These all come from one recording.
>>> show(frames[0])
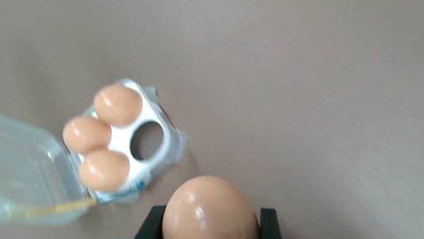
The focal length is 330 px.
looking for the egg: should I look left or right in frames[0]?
left
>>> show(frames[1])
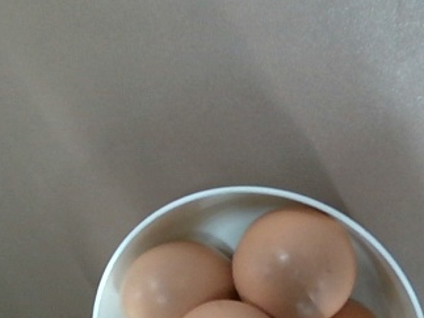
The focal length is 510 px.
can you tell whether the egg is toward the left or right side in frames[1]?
right
